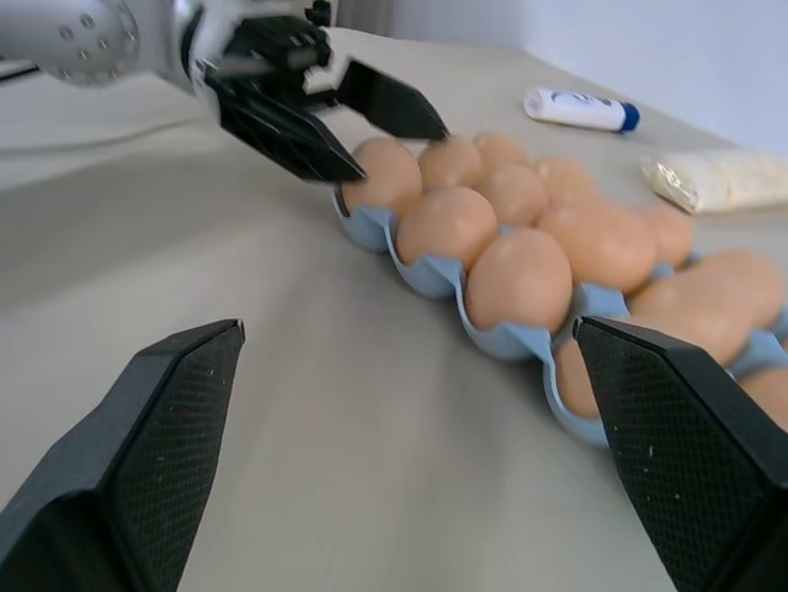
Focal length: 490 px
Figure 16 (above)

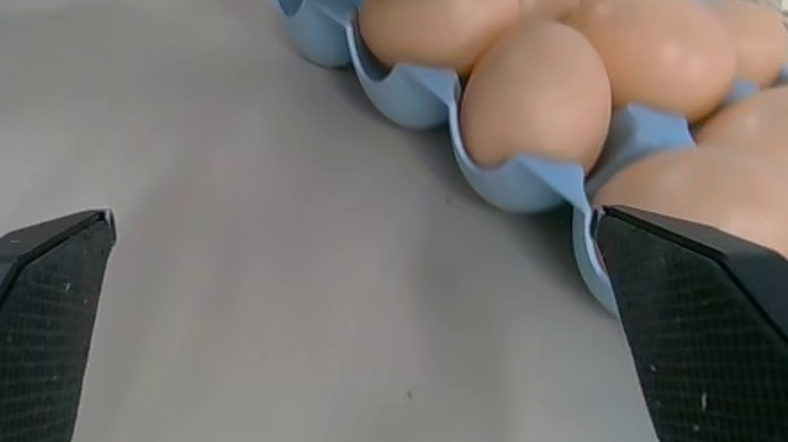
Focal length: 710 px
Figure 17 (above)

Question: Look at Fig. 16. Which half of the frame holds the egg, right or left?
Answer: right

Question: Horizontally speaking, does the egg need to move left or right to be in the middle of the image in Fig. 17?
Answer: left

